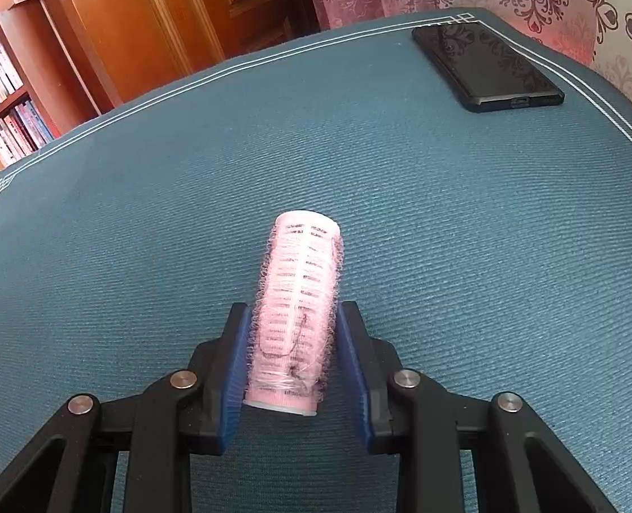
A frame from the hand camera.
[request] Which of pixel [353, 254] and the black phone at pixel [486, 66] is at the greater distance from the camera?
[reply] The more distant is the black phone at pixel [486, 66].
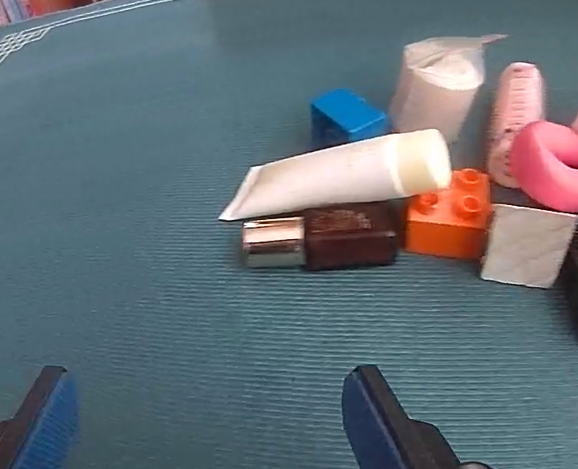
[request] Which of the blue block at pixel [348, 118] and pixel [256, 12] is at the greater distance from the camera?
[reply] The more distant is pixel [256, 12].
